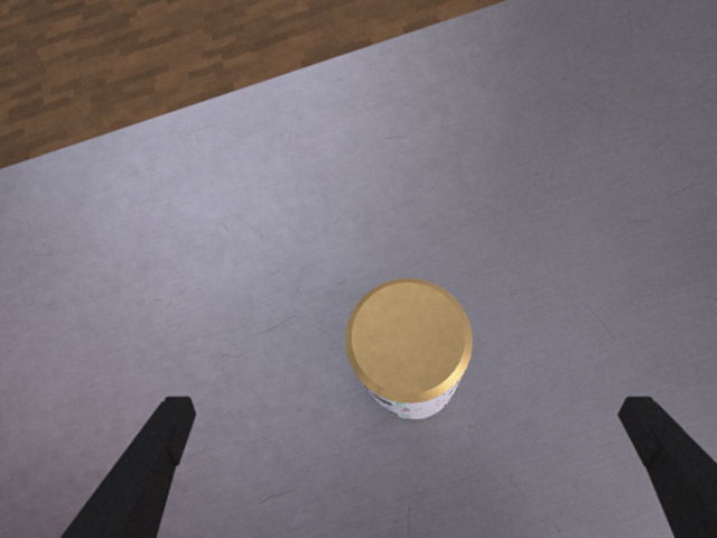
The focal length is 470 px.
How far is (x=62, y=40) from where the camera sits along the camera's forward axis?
1.81 metres

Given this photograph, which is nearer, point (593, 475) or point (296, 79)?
point (593, 475)

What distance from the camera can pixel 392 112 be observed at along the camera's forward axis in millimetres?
446

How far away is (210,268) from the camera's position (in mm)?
409

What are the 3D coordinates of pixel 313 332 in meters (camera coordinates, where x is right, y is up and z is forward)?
(-0.036, -0.050, 0.377)

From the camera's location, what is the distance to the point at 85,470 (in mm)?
360

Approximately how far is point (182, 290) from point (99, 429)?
124mm

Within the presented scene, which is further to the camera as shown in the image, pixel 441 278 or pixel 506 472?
pixel 441 278

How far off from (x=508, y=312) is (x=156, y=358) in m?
0.28

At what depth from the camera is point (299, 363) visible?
1.211ft

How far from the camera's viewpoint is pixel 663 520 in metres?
0.30

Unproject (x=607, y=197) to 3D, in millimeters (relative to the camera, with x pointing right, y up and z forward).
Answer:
(204, 58, 388)

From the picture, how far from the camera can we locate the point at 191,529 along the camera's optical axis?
0.34 meters

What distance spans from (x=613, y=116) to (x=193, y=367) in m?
0.41

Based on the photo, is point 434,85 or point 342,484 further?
point 434,85

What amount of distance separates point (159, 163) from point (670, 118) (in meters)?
0.46

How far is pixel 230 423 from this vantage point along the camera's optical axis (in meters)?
0.36
